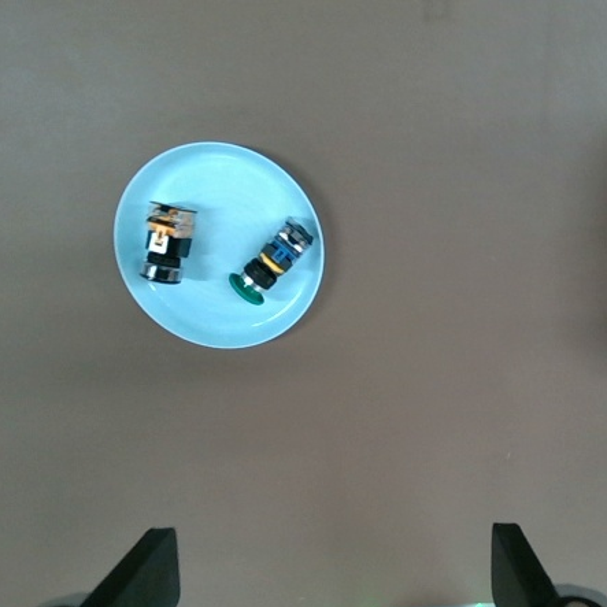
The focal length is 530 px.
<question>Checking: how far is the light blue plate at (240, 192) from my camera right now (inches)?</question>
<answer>18.4</answer>
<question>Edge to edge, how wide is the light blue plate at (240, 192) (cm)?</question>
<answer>18.5</answer>
